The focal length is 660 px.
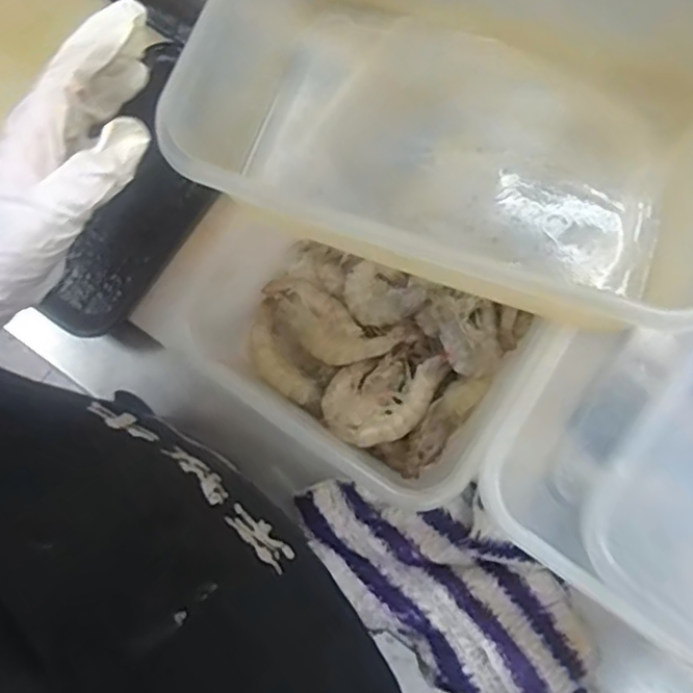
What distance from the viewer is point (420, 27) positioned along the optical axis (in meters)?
0.450

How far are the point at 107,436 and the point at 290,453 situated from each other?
250 millimetres

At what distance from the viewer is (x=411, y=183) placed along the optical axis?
43.4 cm

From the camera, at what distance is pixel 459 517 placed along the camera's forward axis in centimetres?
48.8

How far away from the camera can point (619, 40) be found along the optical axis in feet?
1.328

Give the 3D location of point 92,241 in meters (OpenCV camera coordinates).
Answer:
(-0.198, -0.084, 0.525)

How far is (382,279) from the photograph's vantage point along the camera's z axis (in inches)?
19.28

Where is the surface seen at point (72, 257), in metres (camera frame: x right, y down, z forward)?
(-0.211, -0.071, 0.520)

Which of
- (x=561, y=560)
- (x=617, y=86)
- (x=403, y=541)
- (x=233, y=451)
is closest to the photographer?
(x=561, y=560)

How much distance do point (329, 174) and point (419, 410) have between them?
176 mm

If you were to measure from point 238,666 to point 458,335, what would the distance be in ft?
0.897

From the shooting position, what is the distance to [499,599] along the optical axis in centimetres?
47.2

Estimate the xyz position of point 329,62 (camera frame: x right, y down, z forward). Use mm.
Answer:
(-12, -203, 452)

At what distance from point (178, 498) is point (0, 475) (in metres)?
0.070

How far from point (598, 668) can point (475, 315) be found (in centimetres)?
24.9

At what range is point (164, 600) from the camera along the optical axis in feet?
0.792

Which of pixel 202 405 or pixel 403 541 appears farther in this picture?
pixel 202 405

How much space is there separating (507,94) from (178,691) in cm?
38.7

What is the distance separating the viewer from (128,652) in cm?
22.2

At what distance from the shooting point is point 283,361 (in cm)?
49.8

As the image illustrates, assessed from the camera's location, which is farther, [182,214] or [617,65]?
[182,214]

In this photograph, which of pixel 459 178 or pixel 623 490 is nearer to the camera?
pixel 623 490

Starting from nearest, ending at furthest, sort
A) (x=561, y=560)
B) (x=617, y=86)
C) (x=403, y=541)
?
(x=561, y=560)
(x=617, y=86)
(x=403, y=541)
